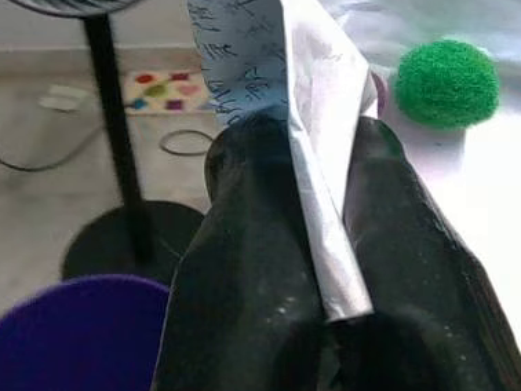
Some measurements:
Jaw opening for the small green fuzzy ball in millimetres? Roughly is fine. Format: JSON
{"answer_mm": 20}

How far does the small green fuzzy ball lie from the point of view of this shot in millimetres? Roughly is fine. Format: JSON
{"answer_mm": 107}

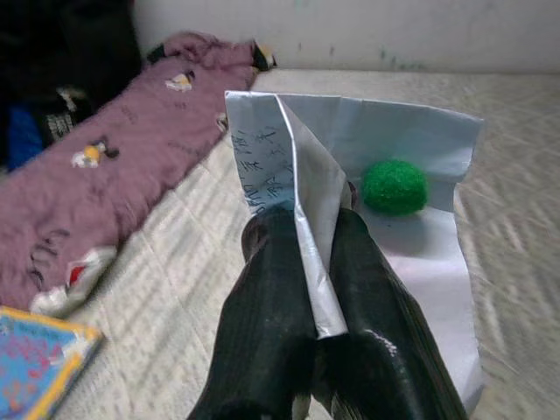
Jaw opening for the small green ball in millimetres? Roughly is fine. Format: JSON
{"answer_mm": 21}

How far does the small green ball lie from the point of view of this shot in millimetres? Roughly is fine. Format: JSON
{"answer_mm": 110}

